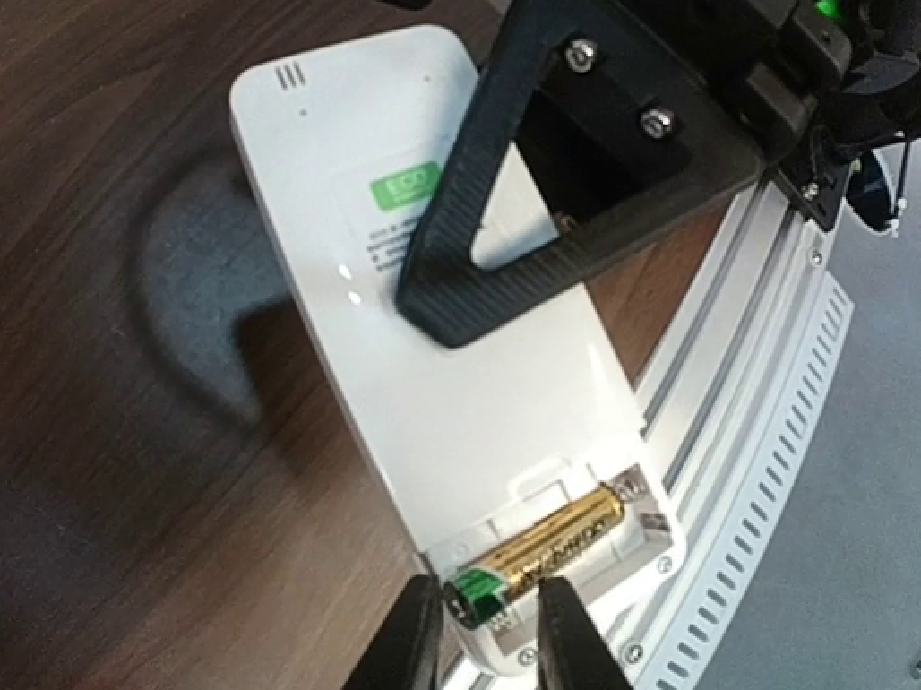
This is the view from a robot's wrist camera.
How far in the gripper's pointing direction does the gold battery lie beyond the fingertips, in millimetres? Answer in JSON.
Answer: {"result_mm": 13}
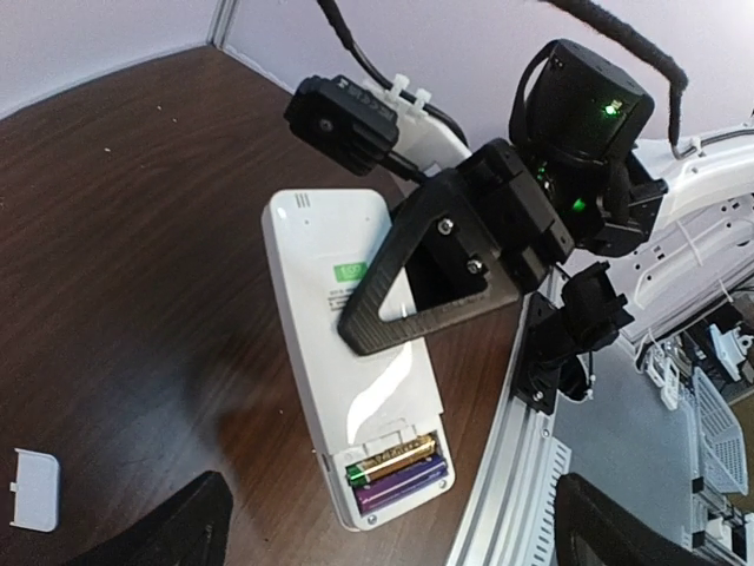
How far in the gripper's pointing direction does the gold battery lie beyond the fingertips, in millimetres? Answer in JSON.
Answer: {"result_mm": 44}
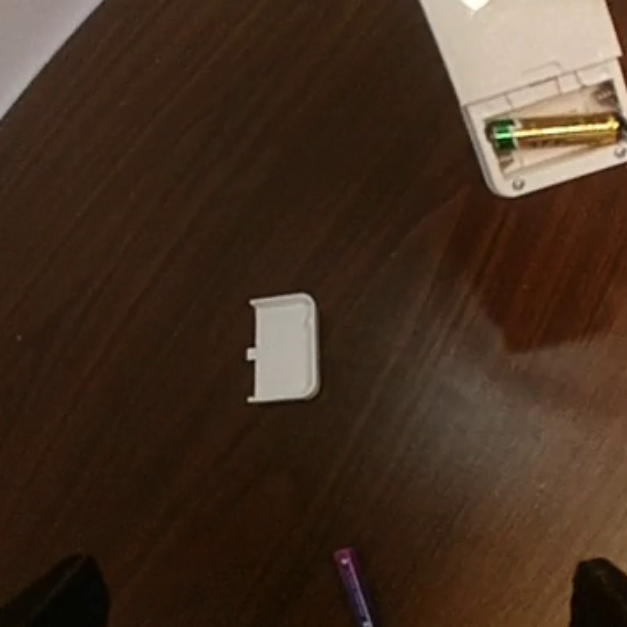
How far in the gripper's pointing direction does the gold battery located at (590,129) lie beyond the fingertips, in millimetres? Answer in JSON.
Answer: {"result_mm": 112}
